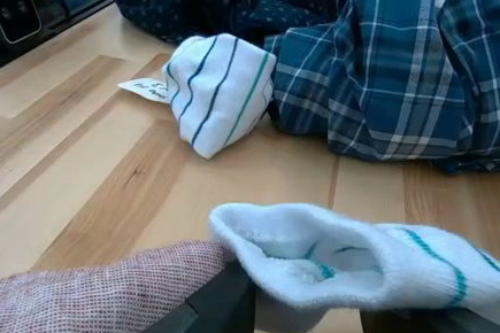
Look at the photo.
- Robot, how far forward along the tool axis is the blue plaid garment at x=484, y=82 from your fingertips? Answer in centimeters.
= 13.1
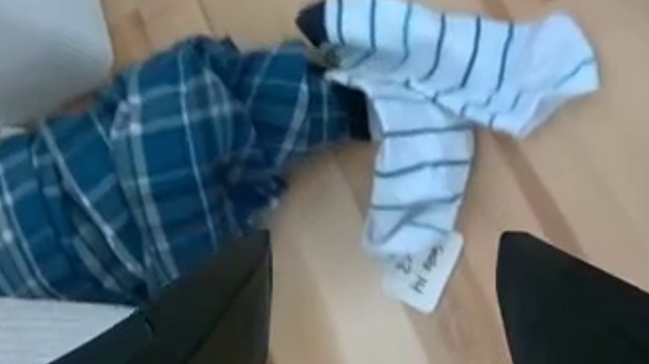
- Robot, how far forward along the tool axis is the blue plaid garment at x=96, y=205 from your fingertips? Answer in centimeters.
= 20.2
